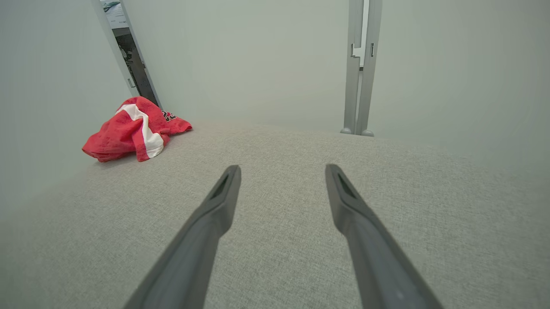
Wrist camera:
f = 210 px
From where this photo was taken, how far away is the spot at (146,153)?
approximately 0.418 m
Does the spot at (266,115) lie beyond 2 m of the camera? (yes/no)
no
Camera distance of the spot at (119,298)?
approximately 0.202 m
If I drew a straight line from the spot at (42,254) to the spot at (145,13), how long would it be?
approximately 1.009 m
